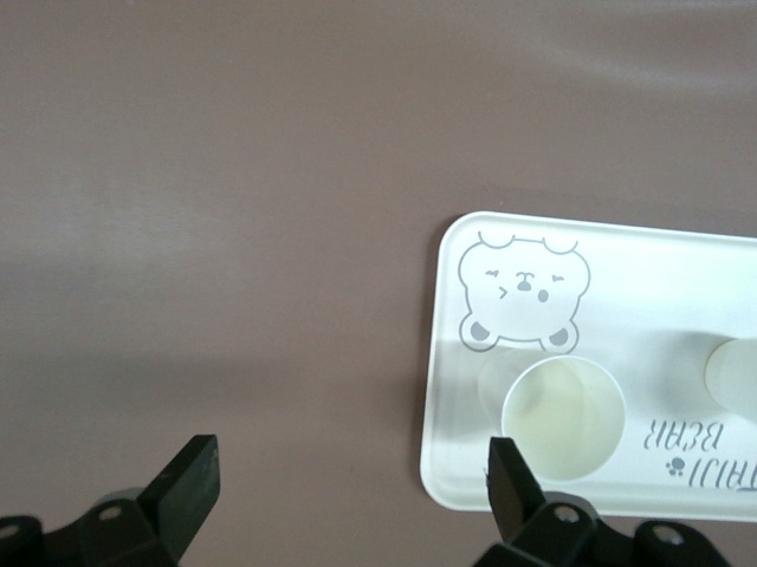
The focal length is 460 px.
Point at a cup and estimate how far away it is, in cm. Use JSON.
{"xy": [558, 404], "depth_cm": 34.6}
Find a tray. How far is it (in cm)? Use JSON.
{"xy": [642, 301], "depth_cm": 35.4}
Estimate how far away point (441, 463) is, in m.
0.343
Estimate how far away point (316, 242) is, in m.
0.335
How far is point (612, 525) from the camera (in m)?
0.357
